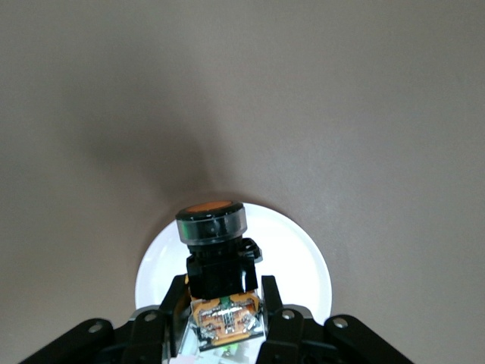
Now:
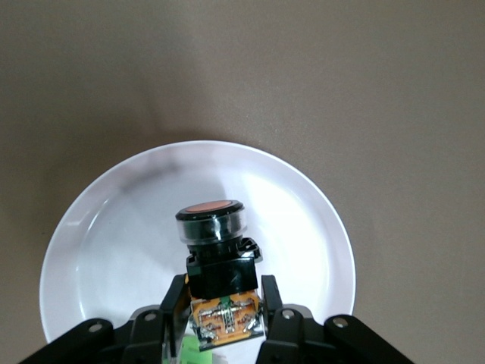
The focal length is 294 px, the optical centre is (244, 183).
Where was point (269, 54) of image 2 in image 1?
[270, 143]
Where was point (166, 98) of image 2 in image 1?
[207, 174]
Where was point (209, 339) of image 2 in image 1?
moved
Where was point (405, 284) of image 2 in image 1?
[375, 293]
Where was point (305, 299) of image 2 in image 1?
[300, 302]
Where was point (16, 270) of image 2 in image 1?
[120, 279]
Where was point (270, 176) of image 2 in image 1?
[273, 221]
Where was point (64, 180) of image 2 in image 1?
[147, 225]
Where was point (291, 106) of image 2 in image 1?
[286, 175]
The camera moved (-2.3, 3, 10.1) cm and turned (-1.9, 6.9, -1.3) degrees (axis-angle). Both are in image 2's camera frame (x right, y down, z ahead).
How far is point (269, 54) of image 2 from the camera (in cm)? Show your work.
Match in image 1: (270, 143)
Lens distortion: small
With the camera's turn undone = (270, 143) rotated by (1.9, -6.9, 1.3) degrees = (236, 133)
Shift in y = 133 - 54 = 79 px
Pixels from centre = 133 - 183 = -50 px
Depth = (focal length * move down - pixels from centre * move ahead) / shift = (294 * 3 - (-50) * 10.1) / 79 = (882 - (-505)) / 79 = 1387 / 79 = 17.6 cm
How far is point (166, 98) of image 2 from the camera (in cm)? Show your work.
Match in image 1: (207, 174)
Lens distortion: small
With the camera's turn undone = (207, 174) rotated by (1.9, -6.9, 1.3) degrees = (171, 163)
Shift in y = 163 - 98 = 65 px
Pixels from centre = 163 - 183 = -20 px
Depth = (focal length * move down - pixels from centre * move ahead) / shift = (294 * 3 - (-20) * 10.1) / 65 = (882 - (-202)) / 65 = 1084 / 65 = 16.7 cm
